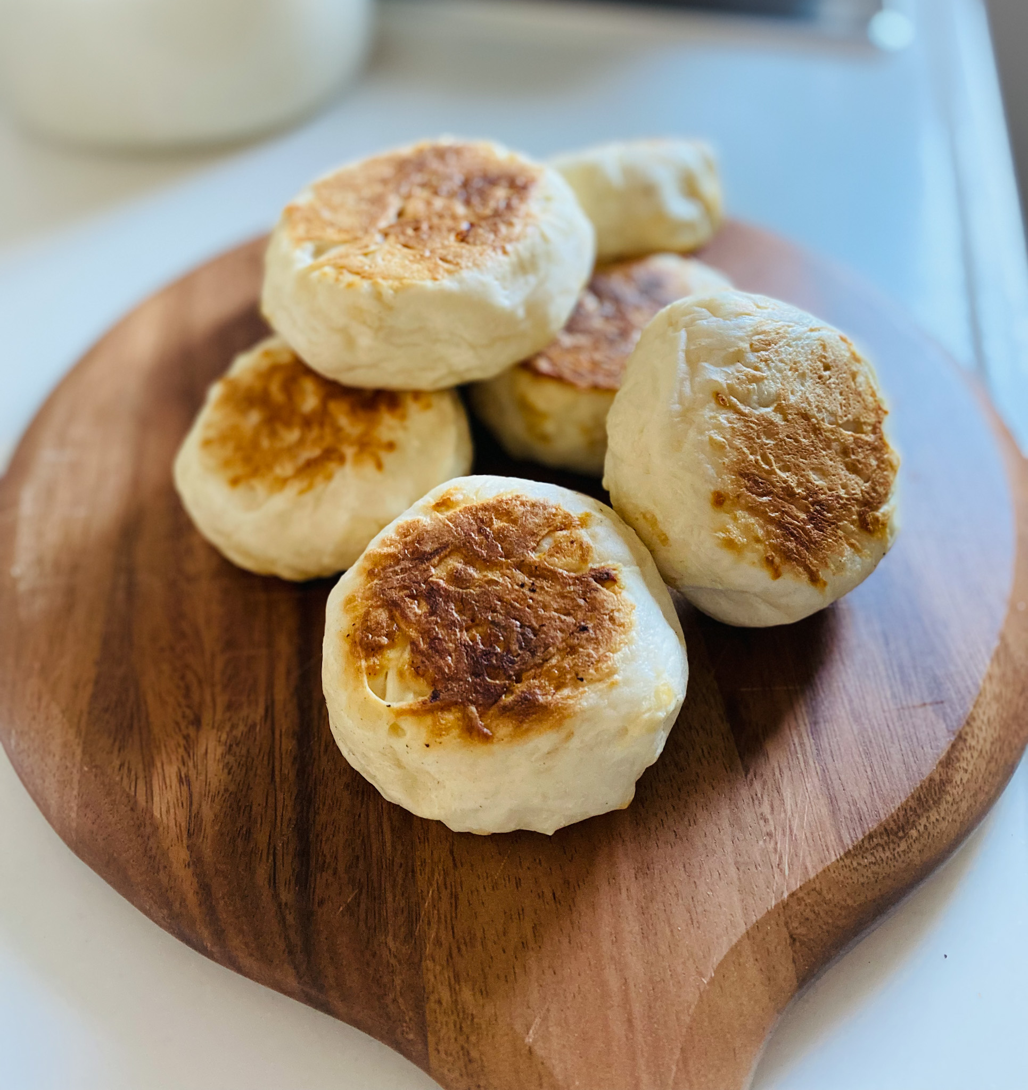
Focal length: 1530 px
Prompt: Quick one: depth of the muffin with lightly browned top @ (501, 656)?
Response: 35.0 centimetres

Prompt: Has point (318, 869) got more than 16 centimetres of space between it and the camera? Reply YES or NO.
Response: YES

Prompt: depth from camera for point (938, 564)
Response: 42.0 centimetres

Prompt: What's the camera depth reading for point (404, 750)?
Response: 34.6 centimetres

Prompt: Please tell me the depth of point (171, 913) as seen from the camera.
Response: 35.9 centimetres

